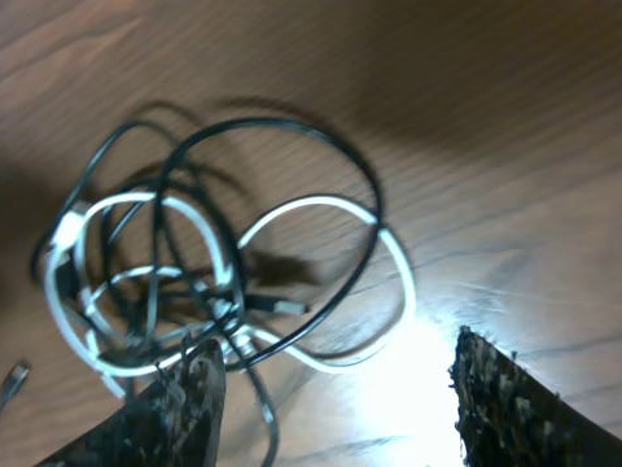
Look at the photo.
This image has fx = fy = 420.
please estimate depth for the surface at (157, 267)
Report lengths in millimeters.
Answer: 224
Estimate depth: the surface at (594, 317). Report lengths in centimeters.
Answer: 17.3
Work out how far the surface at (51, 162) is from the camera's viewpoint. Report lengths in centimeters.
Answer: 23.4
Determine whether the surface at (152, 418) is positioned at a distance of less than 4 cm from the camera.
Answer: nope
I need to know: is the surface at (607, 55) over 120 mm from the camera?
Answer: yep
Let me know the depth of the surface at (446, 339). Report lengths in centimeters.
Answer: 19.1
